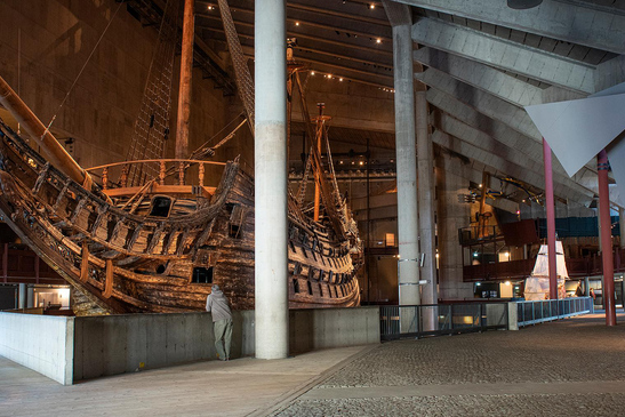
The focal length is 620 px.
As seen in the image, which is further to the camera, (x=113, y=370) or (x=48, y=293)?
(x=48, y=293)

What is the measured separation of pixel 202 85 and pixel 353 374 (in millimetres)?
33408

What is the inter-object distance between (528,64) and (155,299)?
14.4m

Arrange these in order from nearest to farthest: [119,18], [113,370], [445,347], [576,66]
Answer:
[113,370] → [445,347] → [576,66] → [119,18]

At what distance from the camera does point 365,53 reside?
3350 centimetres

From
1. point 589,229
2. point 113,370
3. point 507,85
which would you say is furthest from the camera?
point 589,229

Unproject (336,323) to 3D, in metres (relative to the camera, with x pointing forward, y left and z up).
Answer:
(13.11, -0.50, -2.42)

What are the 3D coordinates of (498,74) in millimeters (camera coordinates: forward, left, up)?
(24141, -7048, 5074)

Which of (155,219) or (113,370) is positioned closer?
(113,370)

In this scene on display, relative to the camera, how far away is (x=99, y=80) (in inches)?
1083

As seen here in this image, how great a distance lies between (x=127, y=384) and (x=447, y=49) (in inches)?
744

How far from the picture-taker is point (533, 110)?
19.8 m

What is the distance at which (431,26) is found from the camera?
23654 mm

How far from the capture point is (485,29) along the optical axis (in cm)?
2148

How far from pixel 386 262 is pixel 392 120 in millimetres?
14496

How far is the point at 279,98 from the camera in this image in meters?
11.2

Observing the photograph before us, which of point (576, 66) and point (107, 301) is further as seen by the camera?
point (576, 66)

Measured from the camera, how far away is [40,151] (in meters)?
23.6

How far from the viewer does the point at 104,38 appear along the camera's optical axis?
2823 cm

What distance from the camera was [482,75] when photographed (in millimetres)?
24649

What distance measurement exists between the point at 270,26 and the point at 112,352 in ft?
21.3

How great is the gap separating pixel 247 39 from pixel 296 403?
32.0 meters

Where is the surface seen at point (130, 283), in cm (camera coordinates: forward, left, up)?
(1348, 398, -165)
